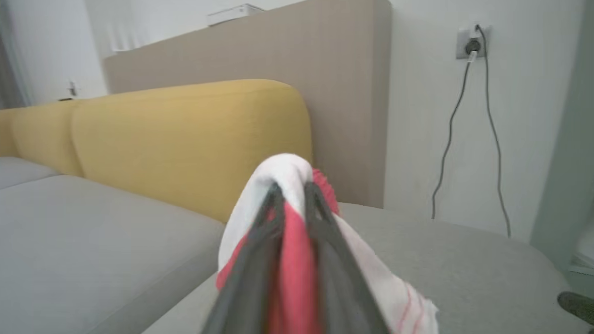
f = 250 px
Between the yellow back cushion at (187, 131) and the surface at (362, 44), how far is it? Answer: 53.7 cm
What distance separates the yellow back cushion at (187, 131) from the camera? Answer: 67.7 cm
Does the surface at (362, 44) fall at a range of less than 100 cm from the camera? Reply YES or NO. Answer: YES
Find the distance between the surface at (514, 123) and the camera. Answer: 77.8 cm
At what distance from the camera does the surface at (458, 177) appear? Answer: 90.1 cm
Distance, the surface at (177, 289) to the surface at (492, 38)? Answer: 107.9 cm
